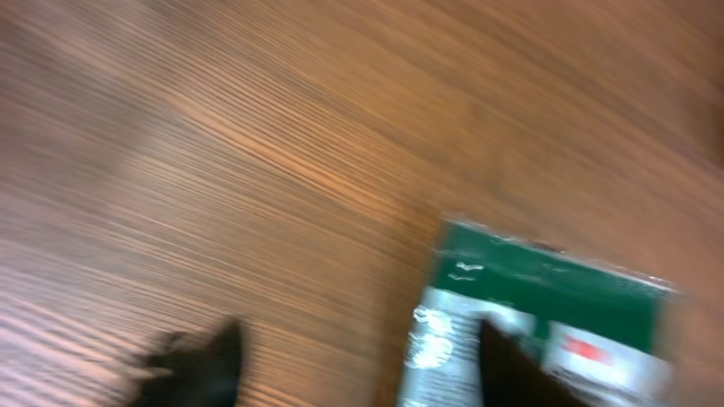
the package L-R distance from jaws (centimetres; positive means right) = 12.0
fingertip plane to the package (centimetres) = 8.5
